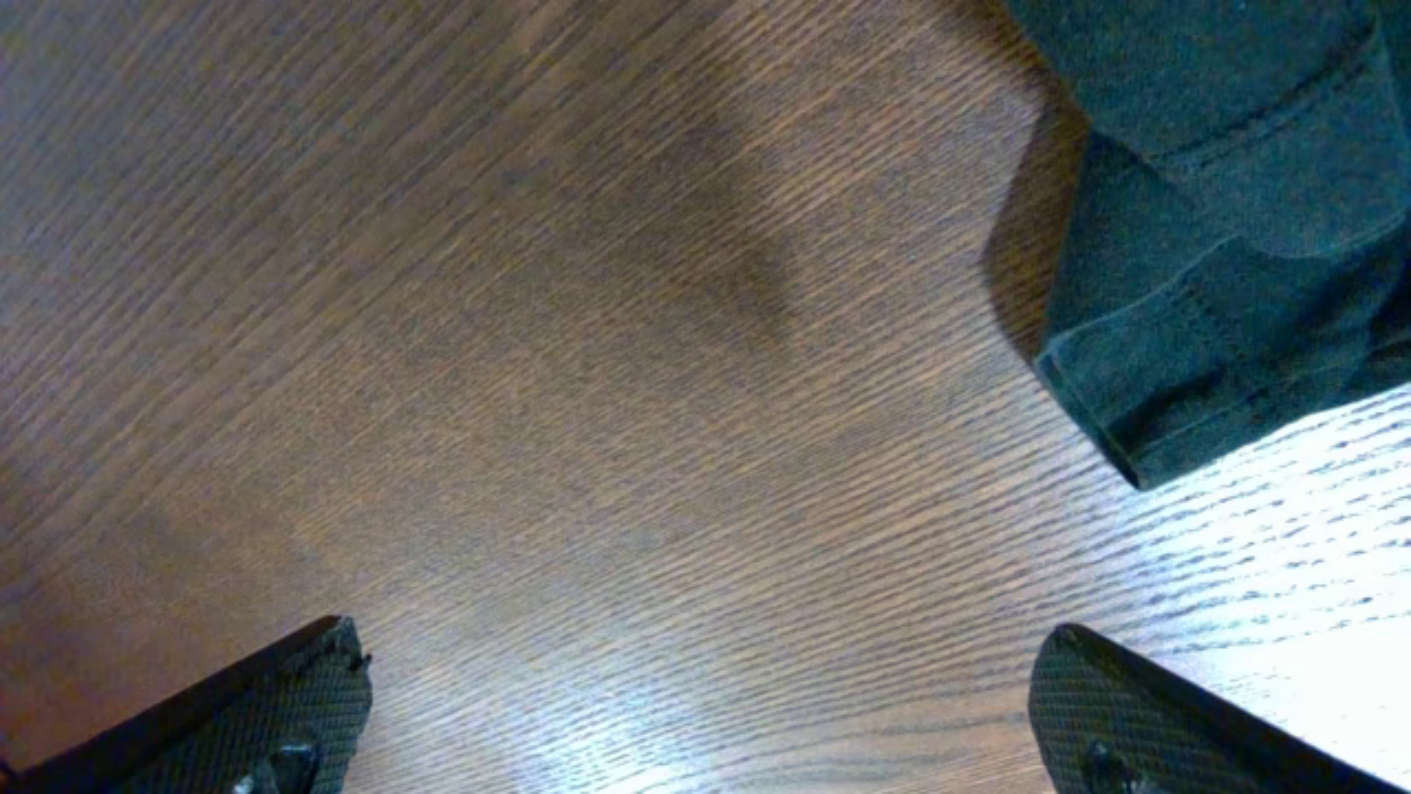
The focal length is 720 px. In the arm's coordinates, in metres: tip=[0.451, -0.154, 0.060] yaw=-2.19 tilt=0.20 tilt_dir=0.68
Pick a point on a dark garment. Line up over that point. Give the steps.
Dark garment: pixel (1231, 298)
Where the gripper would land: (757, 447)
Offset right in the image: about 0.081 m
Offset up in the image: about 0.038 m
Image right, in the arm's axes = (cos(yaw), sin(yaw)) = (cos(-2.19), sin(-2.19)) = (-0.580, -0.814)
Image up, in the arm's axes = (-sin(yaw), cos(yaw)) = (0.814, -0.580)
Move = offset right * image right + offset up * image up = 0.081 * (-0.580, -0.814) + 0.038 * (0.814, -0.580) = (-0.016, -0.088) m
New position = tip + move = (0.451, -0.154) + (-0.016, -0.088) = (0.435, -0.242) m
Distance to move = sqrt((-0.016)^2 + (-0.088)^2) = 0.089 m
Already lined up (within 0.02 m)? 0.089 >= 0.02, so no
